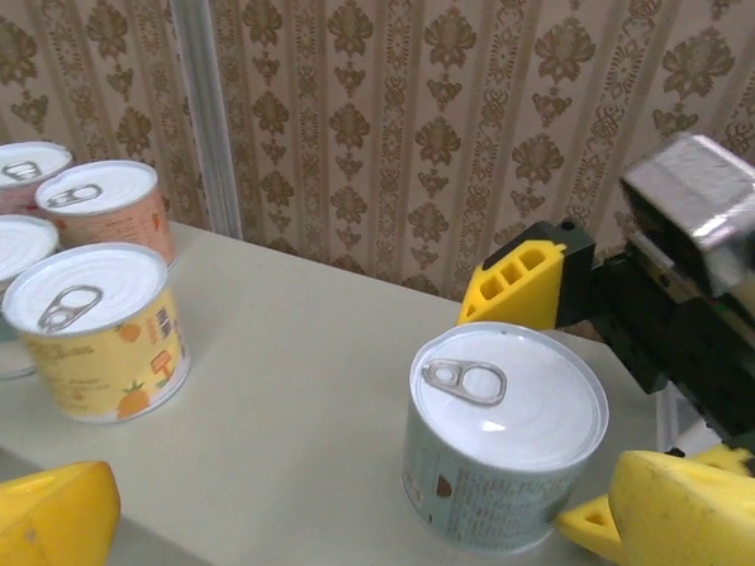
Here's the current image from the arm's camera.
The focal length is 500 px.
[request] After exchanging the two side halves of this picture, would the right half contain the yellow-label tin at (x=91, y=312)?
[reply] yes
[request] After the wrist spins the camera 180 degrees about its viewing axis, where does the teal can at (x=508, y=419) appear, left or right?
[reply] left
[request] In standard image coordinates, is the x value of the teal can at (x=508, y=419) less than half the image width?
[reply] no
